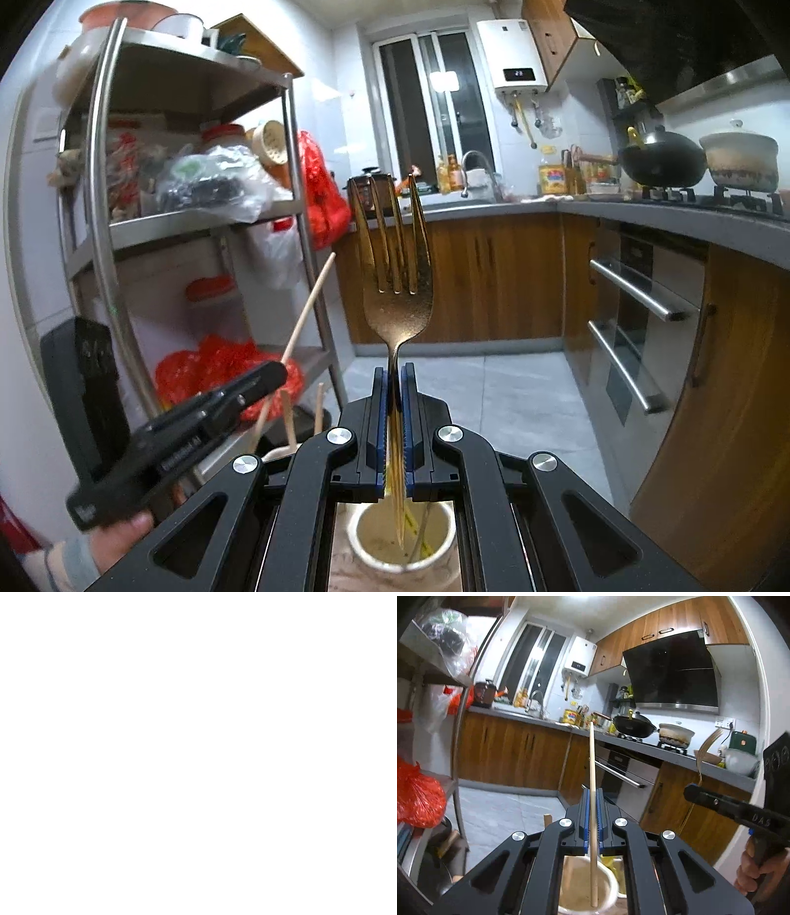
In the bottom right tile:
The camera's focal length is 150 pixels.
How far off is the wok seen at <634, 725> from the pot seen at <675, 737>?
Answer: Approx. 0.363 m.
When you look at this picture and think about how far things are from the camera, which would you say is nearer, the wok seen at <634, 725> or the pot seen at <675, 737>?
Answer: The pot.
How much depth separates the surface at <664, 833> from the surface at <673, 745>?
Answer: Approx. 0.743 m.
Check: the surface at <557, 686> nearer than 1 m to camera?
Answer: No.
How far does the surface at <625, 737> lie from the point of view of this shot?
Answer: Approx. 1.233 m.
I want to know how far the surface at <480, 695> is from the camera.
Answer: Approx. 1.055 m.
Is the surface at <535, 842> less than 0.044 m from the camera?
Answer: No.
From the camera, how far is the surface at <666, 662>?
Answer: Approx. 0.951 m.
